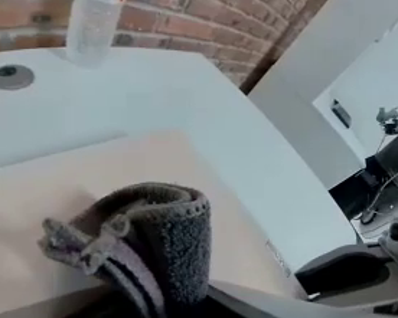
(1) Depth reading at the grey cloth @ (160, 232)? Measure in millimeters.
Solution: 73 mm.
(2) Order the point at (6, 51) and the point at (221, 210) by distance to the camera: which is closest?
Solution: The point at (221, 210).
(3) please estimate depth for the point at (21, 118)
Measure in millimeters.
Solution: 189 mm.
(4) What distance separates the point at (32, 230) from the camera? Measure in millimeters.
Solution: 96 mm.
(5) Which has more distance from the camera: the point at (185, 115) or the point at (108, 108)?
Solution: The point at (185, 115).
